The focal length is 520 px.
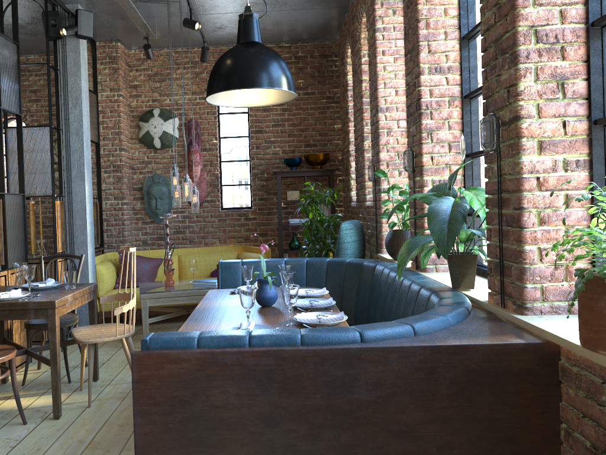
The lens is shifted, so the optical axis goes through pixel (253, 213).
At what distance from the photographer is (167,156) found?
6690 mm

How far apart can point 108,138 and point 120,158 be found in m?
0.28

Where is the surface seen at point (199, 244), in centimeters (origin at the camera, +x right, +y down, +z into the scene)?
(-69, 39, 669)

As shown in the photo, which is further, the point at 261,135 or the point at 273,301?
the point at 261,135

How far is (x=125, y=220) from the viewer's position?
6363 mm

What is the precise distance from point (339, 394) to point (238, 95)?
2.06m

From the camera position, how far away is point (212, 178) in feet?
21.9

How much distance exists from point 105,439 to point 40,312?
2.77ft

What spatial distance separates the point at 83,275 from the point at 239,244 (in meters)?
2.12

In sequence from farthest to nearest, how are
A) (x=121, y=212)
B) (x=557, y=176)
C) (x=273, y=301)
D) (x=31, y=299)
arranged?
(x=121, y=212), (x=31, y=299), (x=273, y=301), (x=557, y=176)

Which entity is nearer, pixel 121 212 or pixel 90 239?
pixel 90 239

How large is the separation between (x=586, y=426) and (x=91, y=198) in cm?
473

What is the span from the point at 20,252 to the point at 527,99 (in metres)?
3.87

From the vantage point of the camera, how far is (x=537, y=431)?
64.7 inches

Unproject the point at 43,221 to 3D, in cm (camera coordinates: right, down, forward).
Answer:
(-272, 9, 676)

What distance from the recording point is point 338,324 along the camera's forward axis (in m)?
2.52

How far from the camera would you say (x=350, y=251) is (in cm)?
434

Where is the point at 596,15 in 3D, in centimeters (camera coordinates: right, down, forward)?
(120, -69, 182)

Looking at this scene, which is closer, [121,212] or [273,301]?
[273,301]

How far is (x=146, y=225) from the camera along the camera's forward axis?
672cm

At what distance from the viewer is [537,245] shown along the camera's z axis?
73.4 inches

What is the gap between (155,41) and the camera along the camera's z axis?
21.1ft

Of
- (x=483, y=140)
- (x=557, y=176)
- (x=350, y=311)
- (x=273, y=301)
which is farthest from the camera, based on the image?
(x=350, y=311)
